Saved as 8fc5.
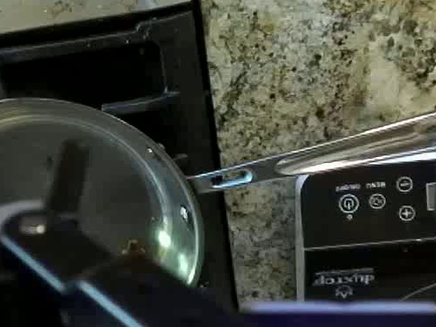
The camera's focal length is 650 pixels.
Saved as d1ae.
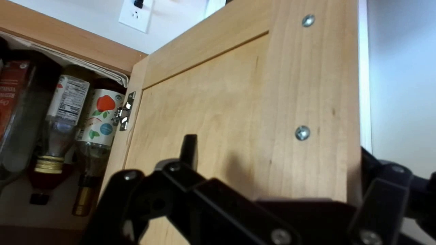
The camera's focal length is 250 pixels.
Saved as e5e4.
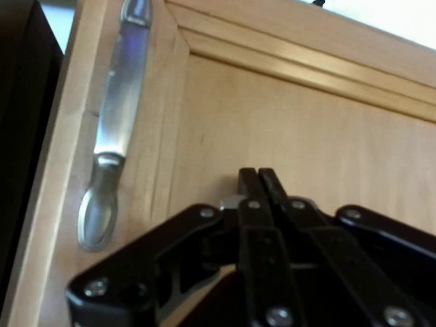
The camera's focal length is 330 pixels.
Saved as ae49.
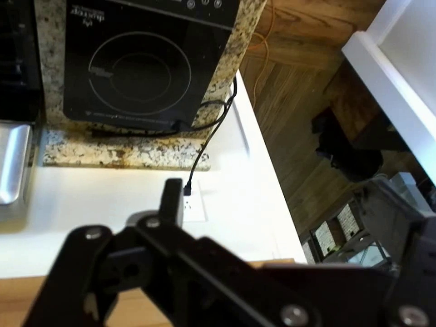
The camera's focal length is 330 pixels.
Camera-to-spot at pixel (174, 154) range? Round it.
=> 91 centimetres
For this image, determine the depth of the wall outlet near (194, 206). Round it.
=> 84 centimetres
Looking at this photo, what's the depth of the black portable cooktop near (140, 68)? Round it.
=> 67 centimetres
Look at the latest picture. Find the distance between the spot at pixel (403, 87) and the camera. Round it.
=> 171 centimetres
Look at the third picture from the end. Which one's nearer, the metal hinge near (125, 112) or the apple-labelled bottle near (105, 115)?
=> The metal hinge
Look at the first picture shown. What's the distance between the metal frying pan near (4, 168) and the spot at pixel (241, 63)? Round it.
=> 22 centimetres
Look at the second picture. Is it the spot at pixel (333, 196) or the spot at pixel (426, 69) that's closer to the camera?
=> The spot at pixel (333, 196)
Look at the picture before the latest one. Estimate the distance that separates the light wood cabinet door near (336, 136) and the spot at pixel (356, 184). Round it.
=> 3 centimetres
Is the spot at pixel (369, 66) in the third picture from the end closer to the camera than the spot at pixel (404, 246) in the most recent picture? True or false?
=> False
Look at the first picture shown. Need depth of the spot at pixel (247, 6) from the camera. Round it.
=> 53 centimetres
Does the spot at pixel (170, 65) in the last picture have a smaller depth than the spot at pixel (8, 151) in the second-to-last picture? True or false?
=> False
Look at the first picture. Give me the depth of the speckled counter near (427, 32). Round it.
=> 55 centimetres
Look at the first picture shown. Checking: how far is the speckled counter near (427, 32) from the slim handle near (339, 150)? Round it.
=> 15 centimetres
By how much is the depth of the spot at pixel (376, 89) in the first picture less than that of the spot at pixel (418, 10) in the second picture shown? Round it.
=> 76 centimetres
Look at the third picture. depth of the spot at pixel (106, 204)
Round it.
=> 13 centimetres
